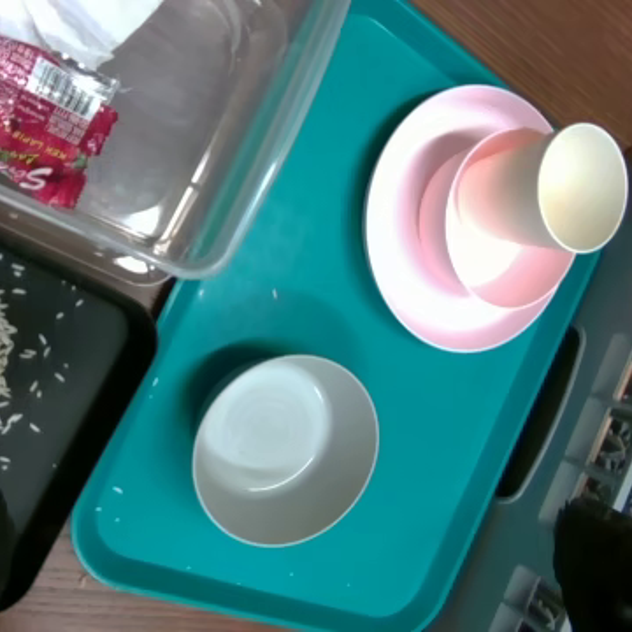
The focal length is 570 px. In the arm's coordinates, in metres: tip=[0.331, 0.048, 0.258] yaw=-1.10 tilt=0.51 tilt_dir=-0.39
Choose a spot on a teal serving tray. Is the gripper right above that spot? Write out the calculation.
Teal serving tray: pixel (294, 301)
Going straight down, the gripper lands at: (108, 319)
Offset right in the picture ≈ 0.118 m
Offset up in the picture ≈ 0.007 m
Picture right, in the arm's axes = (cos(yaw), sin(yaw)) = (cos(-1.10), sin(-1.10)) = (0.454, -0.891)
Picture up, in the arm's axes = (-sin(yaw), cos(yaw)) = (0.891, 0.454)
Move = offset right × picture right + offset up × picture up = 0.118 × (0.454, -0.891) + 0.007 × (0.891, 0.454) = (0.060, -0.102) m
Target = tip + move = (0.331, 0.048) + (0.060, -0.102) = (0.391, -0.054) m
Length of the move = √(0.060² + (-0.102)²) = 0.118 m
Lined up (within 0.02 m)? 0.118 ≥ 0.02, so no
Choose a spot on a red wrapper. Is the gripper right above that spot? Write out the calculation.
Red wrapper: pixel (16, 104)
Going straight down, the gripper lands at: (108, 319)
Offset right in the picture ≈ -0.043 m
Offset up in the picture ≈ 0.107 m
Picture right, in the arm's axes = (cos(yaw), sin(yaw)) = (cos(-1.10), sin(-1.10)) = (0.454, -0.891)
Picture up, in the arm's axes = (-sin(yaw), cos(yaw)) = (0.891, 0.454)
Move = offset right × picture right + offset up × picture up = -0.043 × (0.454, -0.891) + 0.107 × (0.891, 0.454) = (0.076, 0.087) m
Target = tip + move = (0.331, 0.048) + (0.076, 0.087) = (0.407, 0.135) m
Length of the move = √(0.076² + 0.087²) = 0.116 m
Lined up (within 0.02 m)? 0.116 ≥ 0.02, so no
